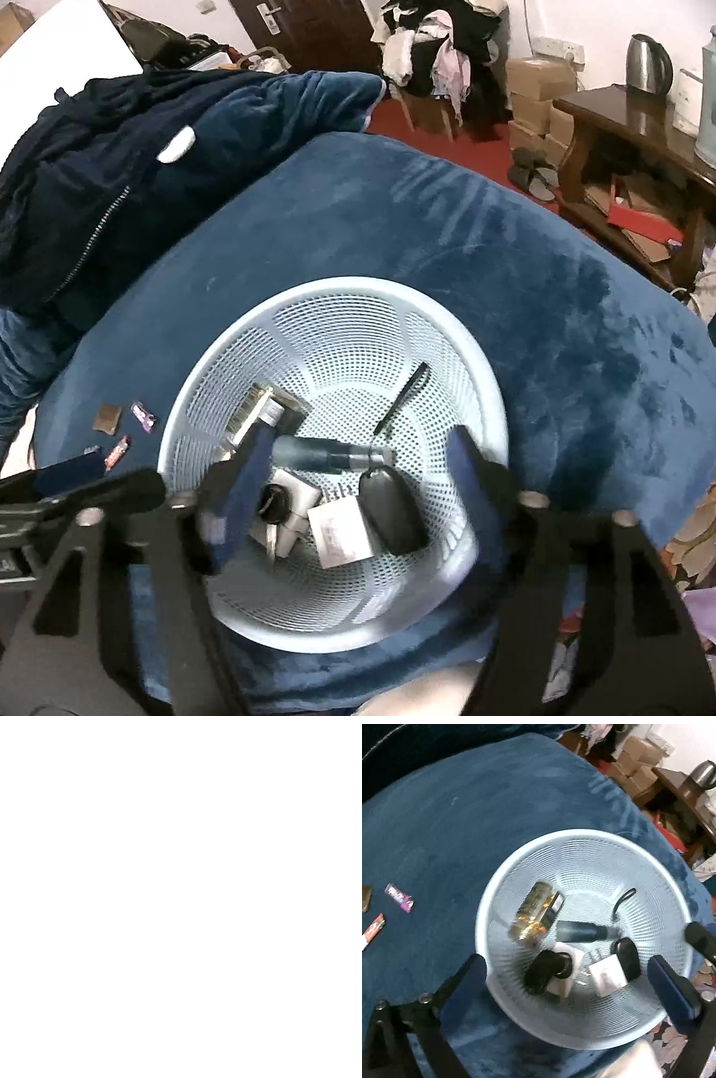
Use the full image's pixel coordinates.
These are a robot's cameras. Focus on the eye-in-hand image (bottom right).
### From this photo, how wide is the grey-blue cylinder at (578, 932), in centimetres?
About 2.7 cm across.

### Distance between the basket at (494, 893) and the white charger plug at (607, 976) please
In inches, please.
Roughly 6.6 in.

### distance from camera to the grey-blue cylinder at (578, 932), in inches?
Looks like 9.5 in.

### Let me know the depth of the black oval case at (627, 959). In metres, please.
Around 0.251 m.

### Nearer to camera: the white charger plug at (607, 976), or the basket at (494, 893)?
Should be the basket.

